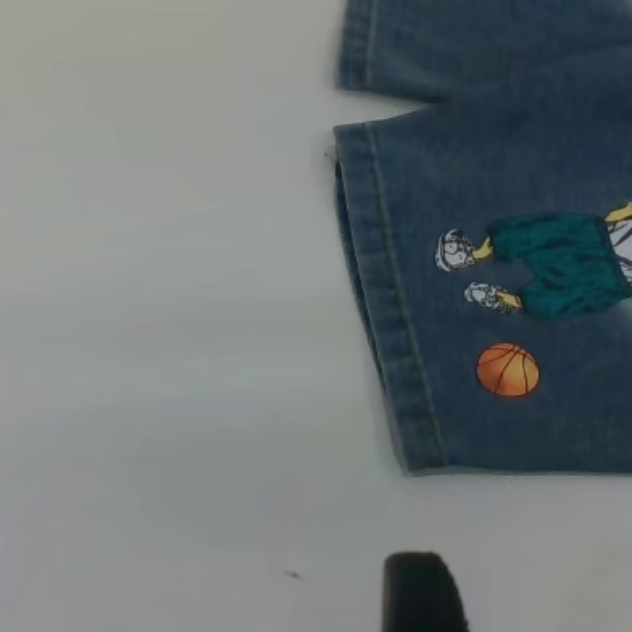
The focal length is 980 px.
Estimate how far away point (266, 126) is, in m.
0.518
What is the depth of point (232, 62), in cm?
54.3
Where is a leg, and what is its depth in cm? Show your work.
Position in the image: (489, 297)
Edges: (468, 289), (521, 306)
Span in the image = √((521 - 468)² + (306 - 289)²) = 56 px
Actual span ≈ 2.5 cm
Depth = focal length × actual span / span in the image = 980 × 2.5 / 56 = 43.8 cm
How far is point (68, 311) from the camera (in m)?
0.455
